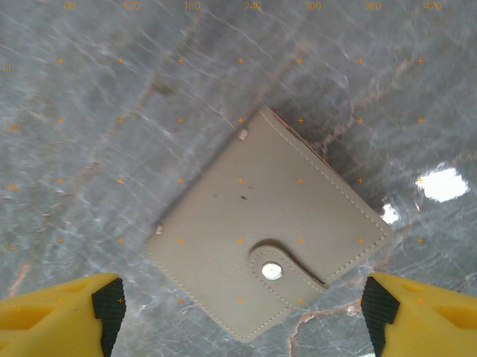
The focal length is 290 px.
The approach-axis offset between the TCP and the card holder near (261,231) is 5 cm.
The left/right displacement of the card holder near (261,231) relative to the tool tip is 1 cm right.
